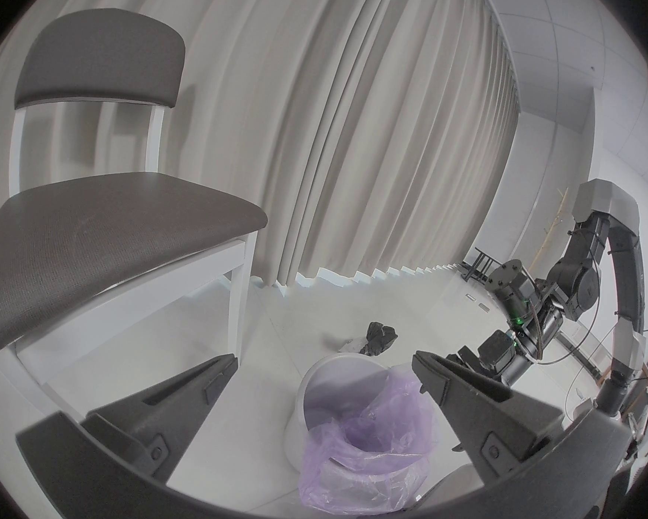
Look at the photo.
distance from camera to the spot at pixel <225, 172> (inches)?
21.3 in
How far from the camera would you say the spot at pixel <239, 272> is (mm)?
318 mm
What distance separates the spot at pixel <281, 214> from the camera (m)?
0.681 m
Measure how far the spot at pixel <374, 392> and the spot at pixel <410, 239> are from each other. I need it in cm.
129.0 cm
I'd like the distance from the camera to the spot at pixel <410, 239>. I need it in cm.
143.1 cm
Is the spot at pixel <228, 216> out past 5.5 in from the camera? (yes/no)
yes
